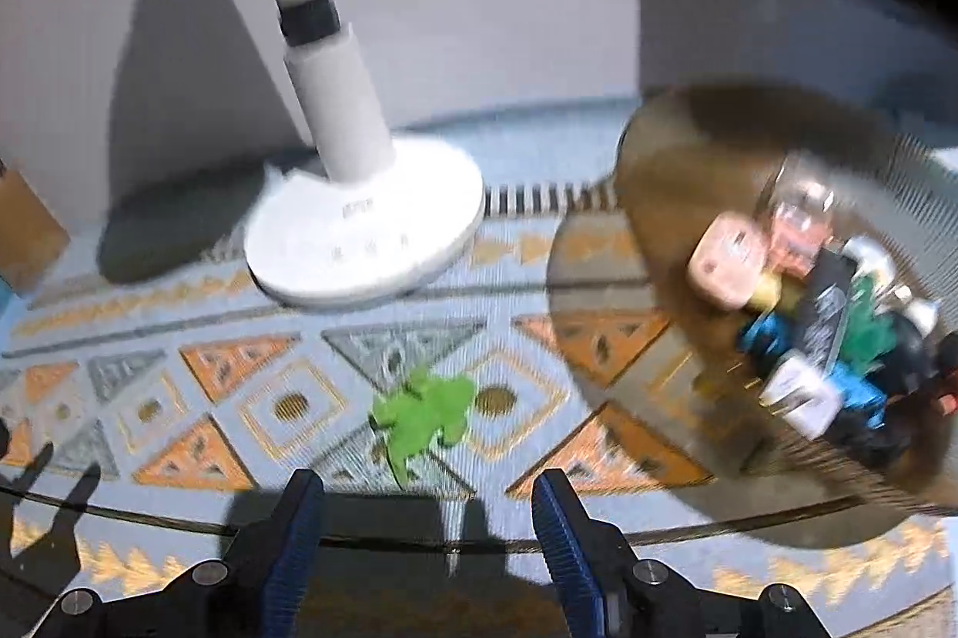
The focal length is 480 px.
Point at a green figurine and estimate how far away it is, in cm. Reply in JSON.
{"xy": [429, 405], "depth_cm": 20.3}
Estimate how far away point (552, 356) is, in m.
0.21
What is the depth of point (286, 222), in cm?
28.7
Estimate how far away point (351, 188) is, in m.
0.29
